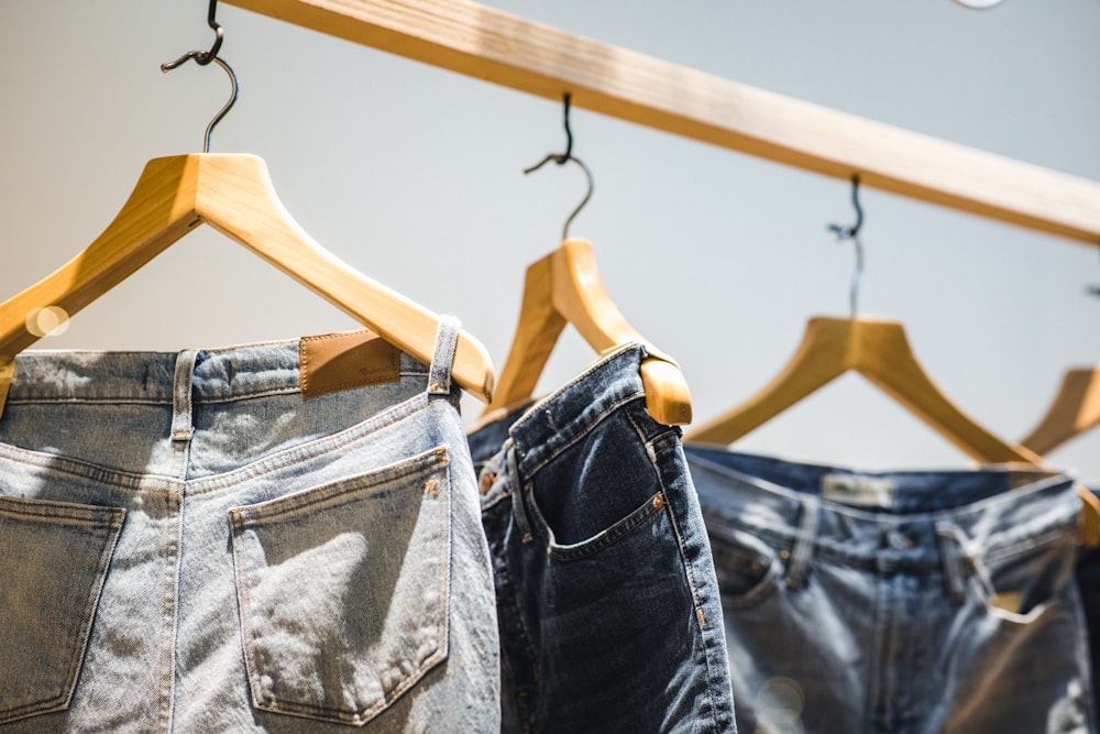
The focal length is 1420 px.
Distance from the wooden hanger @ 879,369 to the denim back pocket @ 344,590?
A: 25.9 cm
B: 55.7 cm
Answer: B
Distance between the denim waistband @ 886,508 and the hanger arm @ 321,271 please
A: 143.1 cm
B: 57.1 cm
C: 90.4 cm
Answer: B
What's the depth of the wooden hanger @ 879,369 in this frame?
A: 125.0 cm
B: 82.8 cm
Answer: A
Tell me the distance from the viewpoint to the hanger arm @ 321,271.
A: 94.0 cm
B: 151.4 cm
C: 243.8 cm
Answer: A
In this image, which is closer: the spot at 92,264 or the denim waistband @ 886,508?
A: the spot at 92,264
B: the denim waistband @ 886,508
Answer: A
